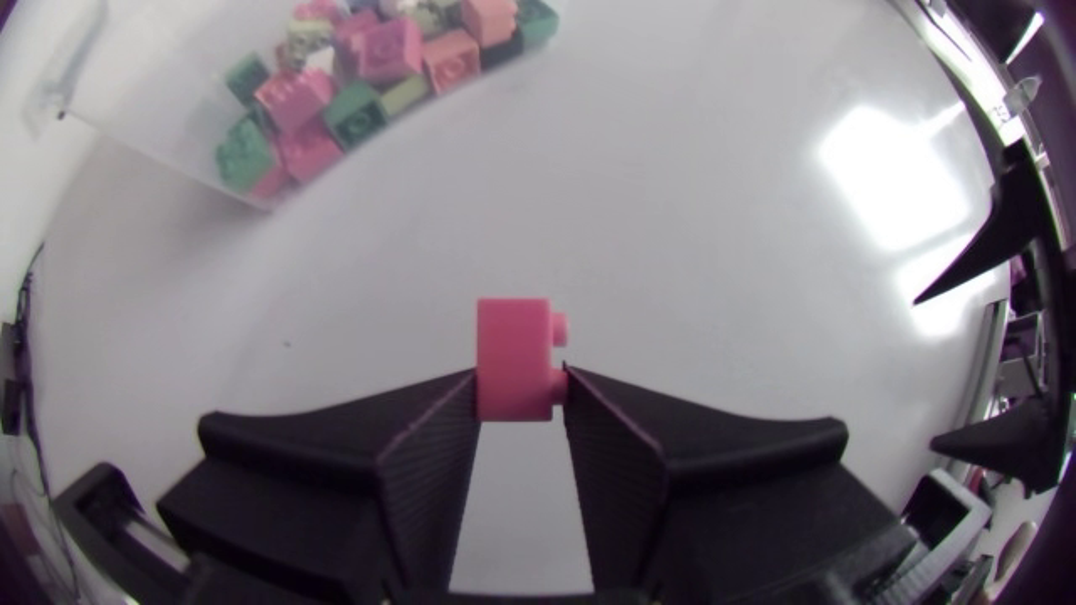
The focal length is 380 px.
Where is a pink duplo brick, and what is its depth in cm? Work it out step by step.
Location: (513, 338)
Edges: (522, 298), (522, 420)
Size in the image = 420 - 298 = 122 px
Actual size ≈ 3.2 cm
Depth = focal length · actual size / size in the image = 380 · 3.2 / 122 = 10.0 cm
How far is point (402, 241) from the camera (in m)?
0.20
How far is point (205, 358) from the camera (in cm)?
17.8
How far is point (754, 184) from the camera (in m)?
0.20
